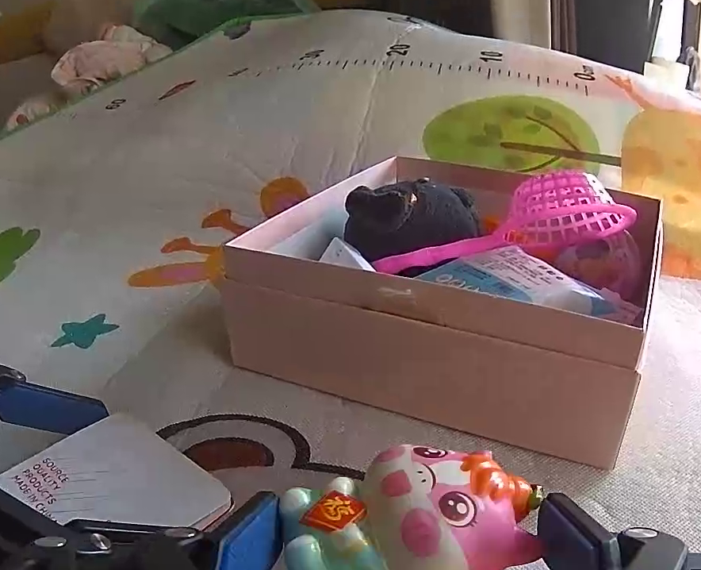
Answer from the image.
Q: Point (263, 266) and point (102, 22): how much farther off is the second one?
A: 34.3 in
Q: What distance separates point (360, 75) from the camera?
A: 23.5 in
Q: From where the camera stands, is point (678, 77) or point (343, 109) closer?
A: point (343, 109)
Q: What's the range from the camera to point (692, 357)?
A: 11.6 in
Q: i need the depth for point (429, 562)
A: 4.3 in
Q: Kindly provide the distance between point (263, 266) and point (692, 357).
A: 9.4 in
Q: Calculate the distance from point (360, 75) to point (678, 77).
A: 44.9 in
